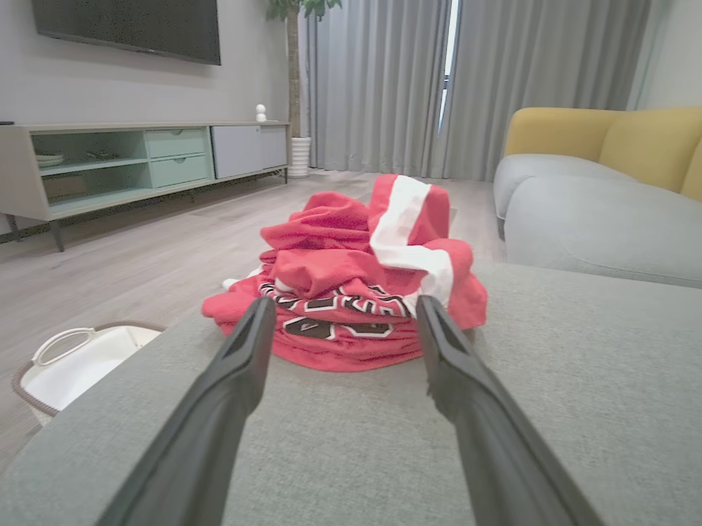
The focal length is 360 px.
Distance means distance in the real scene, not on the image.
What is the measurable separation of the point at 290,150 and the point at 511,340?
310.6 centimetres

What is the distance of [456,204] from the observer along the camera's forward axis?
260.4cm

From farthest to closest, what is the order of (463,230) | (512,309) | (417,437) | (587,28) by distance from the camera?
(587,28), (463,230), (512,309), (417,437)

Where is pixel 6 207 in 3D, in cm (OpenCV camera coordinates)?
(-148.4, -24.4, 146.2)

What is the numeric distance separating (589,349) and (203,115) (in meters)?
2.843

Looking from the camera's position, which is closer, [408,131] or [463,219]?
[463,219]

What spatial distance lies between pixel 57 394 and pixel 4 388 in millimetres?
311

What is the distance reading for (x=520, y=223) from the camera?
3.790ft

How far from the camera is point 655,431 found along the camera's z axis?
213 mm

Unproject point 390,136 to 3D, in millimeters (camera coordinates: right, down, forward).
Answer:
(418, -1321, 3802)

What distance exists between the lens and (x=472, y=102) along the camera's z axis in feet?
11.342

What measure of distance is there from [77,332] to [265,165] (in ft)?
7.489

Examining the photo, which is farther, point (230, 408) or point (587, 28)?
point (587, 28)

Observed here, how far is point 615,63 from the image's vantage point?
3006 mm

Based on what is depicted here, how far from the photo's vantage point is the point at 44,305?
109.0cm

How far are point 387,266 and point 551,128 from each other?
281.9cm

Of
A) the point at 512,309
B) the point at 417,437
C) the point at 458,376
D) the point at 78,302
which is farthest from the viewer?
the point at 78,302

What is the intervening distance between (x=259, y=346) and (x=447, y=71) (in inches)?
155.18

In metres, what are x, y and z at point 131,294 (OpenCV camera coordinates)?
(-0.748, 0.106, 1.186)

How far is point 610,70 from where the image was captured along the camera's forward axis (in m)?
3.032

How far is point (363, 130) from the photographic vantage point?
387.0 cm

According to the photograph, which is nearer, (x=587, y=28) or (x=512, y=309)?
(x=512, y=309)

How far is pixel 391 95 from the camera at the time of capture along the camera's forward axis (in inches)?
144.57
